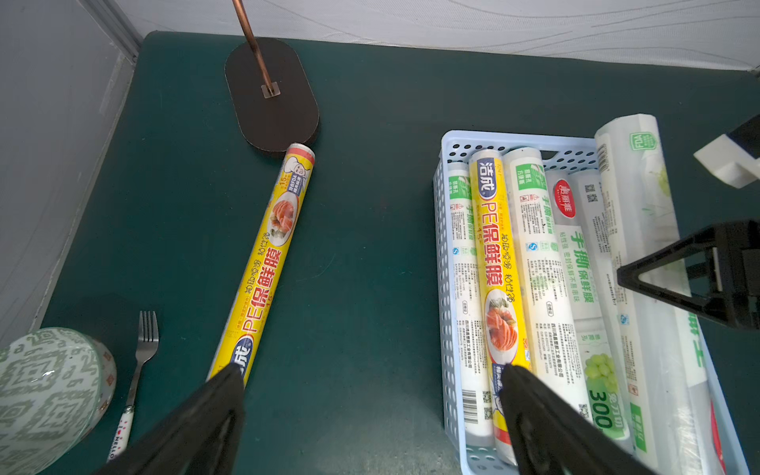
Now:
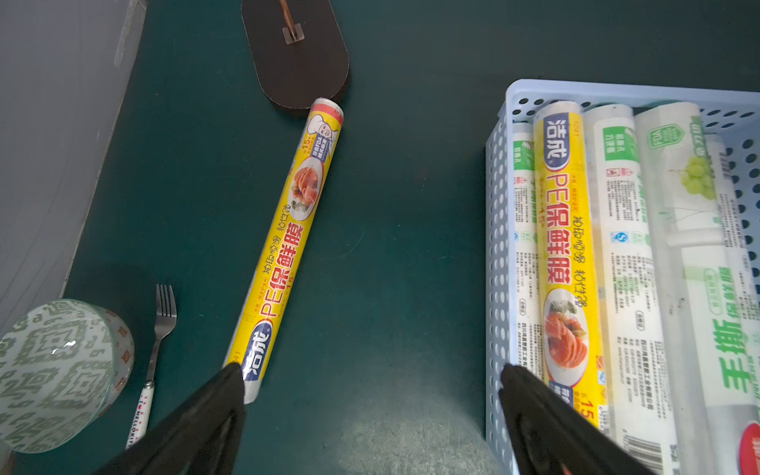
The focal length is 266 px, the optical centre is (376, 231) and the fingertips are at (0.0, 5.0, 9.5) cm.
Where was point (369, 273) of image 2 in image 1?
[340, 289]
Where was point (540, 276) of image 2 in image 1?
[480, 281]
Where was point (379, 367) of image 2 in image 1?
[351, 373]
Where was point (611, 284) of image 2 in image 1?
[529, 283]
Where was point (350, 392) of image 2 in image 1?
[325, 399]
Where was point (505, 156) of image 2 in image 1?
[444, 187]
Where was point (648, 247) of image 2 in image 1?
[554, 252]
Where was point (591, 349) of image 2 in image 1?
[520, 334]
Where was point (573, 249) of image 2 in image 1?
[503, 258]
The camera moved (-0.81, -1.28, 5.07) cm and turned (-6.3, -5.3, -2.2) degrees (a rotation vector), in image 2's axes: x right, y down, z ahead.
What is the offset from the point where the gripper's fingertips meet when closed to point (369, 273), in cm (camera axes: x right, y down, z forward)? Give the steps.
In image 1: (340, 289)
Lens distortion: small, but non-square pixels can throw off triangulation
Depth ≈ 29.7 cm
Right of the camera ≈ -0.8 cm
Down from the camera ≈ 4.4 cm
From the fingertips = (right, down, depth) - fingertips = (-0.8, 4.4, 29.7) - (0.0, 5.0, 9.5) = (-0.8, -0.6, 20.2) cm
Between the fingers? no
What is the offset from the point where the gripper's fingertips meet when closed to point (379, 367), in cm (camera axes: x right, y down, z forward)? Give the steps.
In image 1: (351, 373)
Lens distortion: small
Corrected for the turn = (351, 373) rotated by (6.3, 5.3, 2.2) degrees = (372, 336)
Shift in y = 336 - 367 = -31 px
Pixels from centre = 336 - 231 = 105 px
Depth = (focal length · move down - pixels from centre · move ahead) / shift = (266 · (-1.28) - 105 · 5.07) / (-31) = (-340.48 - 532.35) / (-31) = -872.83 / (-31) = 28.2 cm
Right of the camera ≈ 0.3 cm
Down from the camera ≈ 13.4 cm
From the fingertips = (right, down, depth) - fingertips = (0.3, 13.4, 28.2) - (0.0, 5.0, 9.5) = (0.3, 8.4, 18.7) cm
Between the fingers? no
